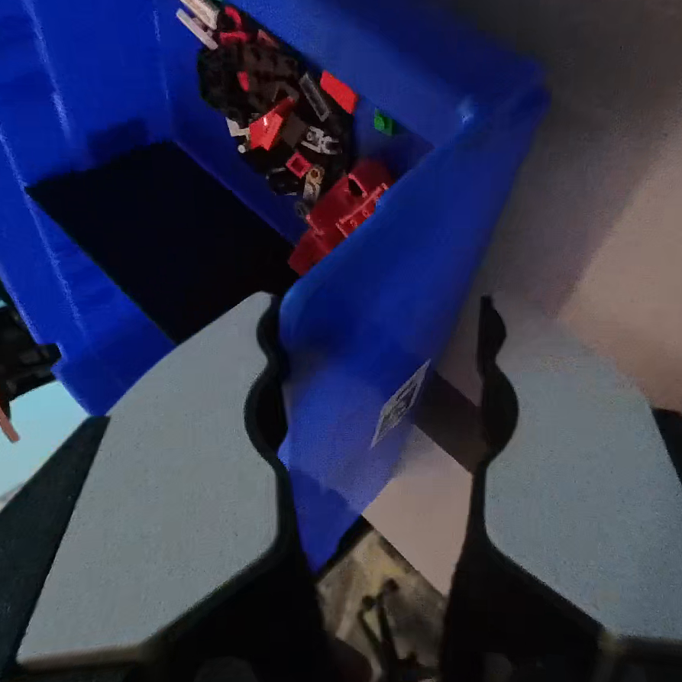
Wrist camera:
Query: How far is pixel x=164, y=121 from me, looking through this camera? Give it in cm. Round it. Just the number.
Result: 31
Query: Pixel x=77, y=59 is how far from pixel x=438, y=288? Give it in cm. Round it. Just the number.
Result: 19
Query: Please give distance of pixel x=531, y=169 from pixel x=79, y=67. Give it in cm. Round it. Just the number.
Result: 20
